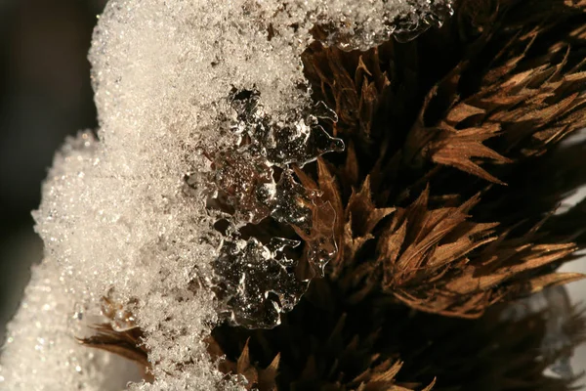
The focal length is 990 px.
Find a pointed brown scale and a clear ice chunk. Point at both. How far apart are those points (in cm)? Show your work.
Pointed brown scale: pixel (119, 343), depth ≈ 6.6 cm
Clear ice chunk: pixel (273, 203), depth ≈ 6.1 cm
Gap across the image ≈ 1.4 cm
Depth gap = 6.6 - 6.1 = 0.5 cm
Straight-line distance = sqrt(gap across the image^2 + depth gap^2) = sqrt(1.4^2 + 0.5^2) = 1.5 cm
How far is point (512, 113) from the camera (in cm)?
6.1
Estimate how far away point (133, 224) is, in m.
0.064
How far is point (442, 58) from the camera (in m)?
0.064
